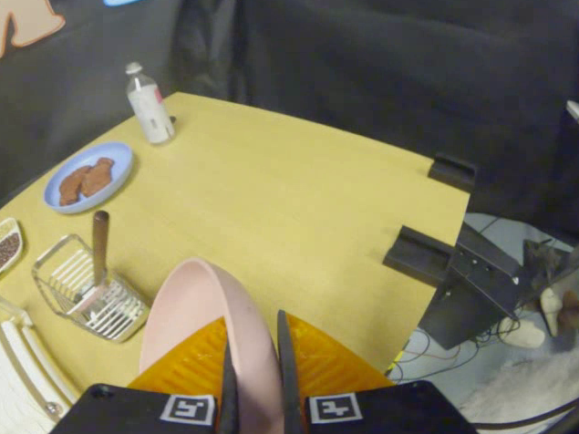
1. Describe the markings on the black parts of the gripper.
They have square black-and-white markers on them.
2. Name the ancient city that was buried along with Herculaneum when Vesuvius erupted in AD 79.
Pompeii
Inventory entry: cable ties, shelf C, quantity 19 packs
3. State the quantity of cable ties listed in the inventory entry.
The entry lists 19 packs of cable ties.
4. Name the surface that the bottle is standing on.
A yellow tabletop
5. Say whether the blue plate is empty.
No, it isn't.
6. i need the depth for the point at pixel column 98, row 250
Looks like 0.205 m.
7. Which one is deeper in the image, the spot at pixel column 249, row 279 or the spot at pixel column 438, row 17?
The spot at pixel column 438, row 17 is farther.
